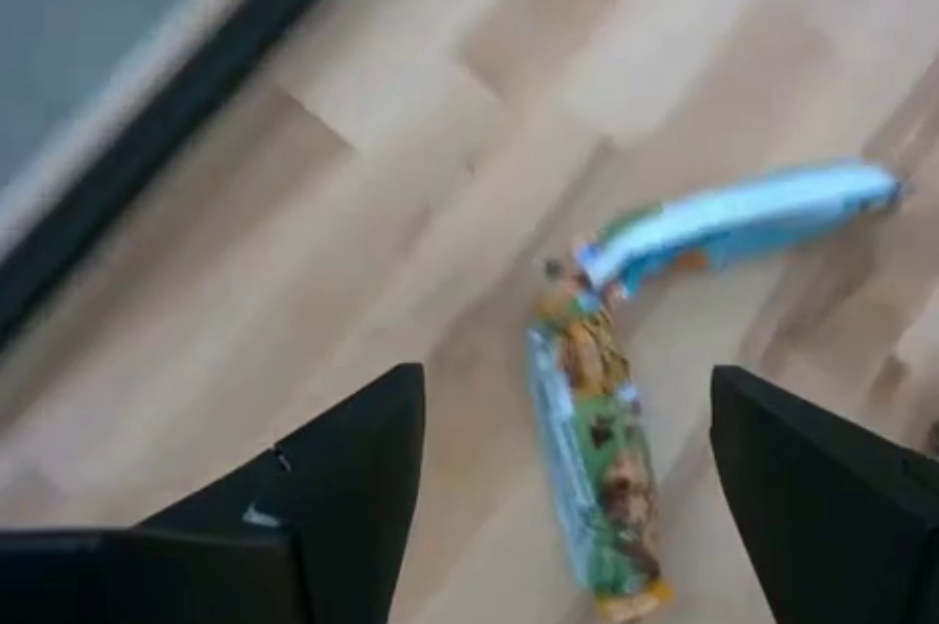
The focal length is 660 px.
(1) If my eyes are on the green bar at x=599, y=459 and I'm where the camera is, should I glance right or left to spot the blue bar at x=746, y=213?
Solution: right
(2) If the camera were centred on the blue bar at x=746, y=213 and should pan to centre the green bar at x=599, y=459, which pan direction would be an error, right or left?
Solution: right
